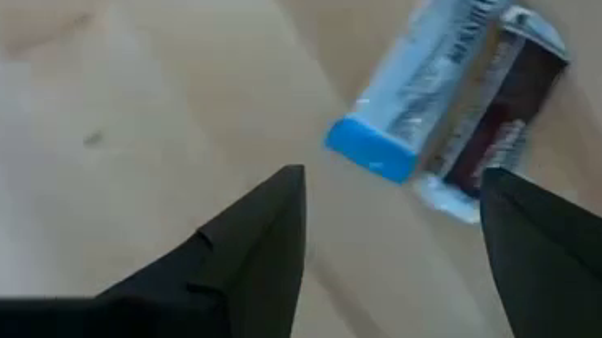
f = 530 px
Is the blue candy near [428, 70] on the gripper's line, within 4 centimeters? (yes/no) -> Yes
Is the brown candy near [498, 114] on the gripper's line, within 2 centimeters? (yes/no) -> No
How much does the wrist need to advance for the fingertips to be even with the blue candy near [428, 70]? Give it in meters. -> 0.081
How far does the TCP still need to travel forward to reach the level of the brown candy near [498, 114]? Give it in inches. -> 3.2
